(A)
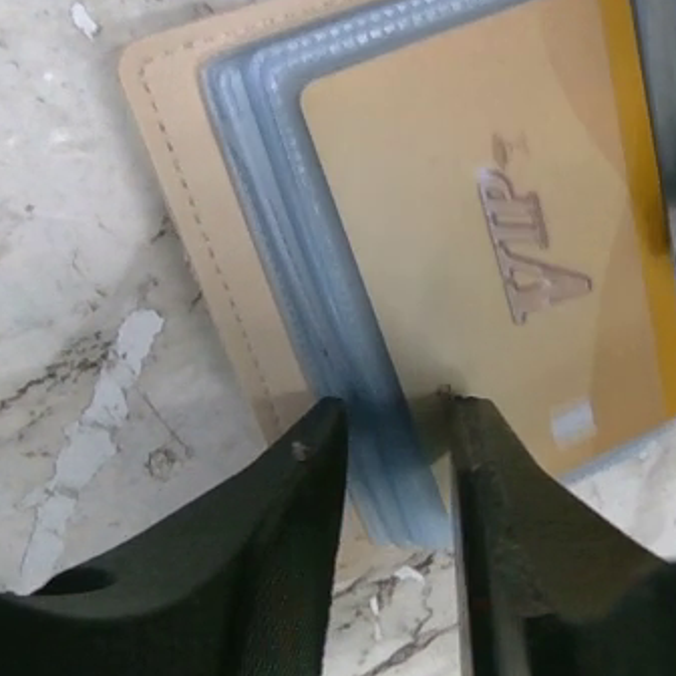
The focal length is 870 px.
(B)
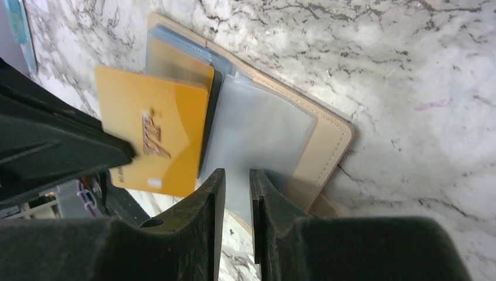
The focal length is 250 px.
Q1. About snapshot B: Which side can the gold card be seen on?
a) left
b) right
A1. a)

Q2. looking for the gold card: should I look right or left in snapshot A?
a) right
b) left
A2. a)

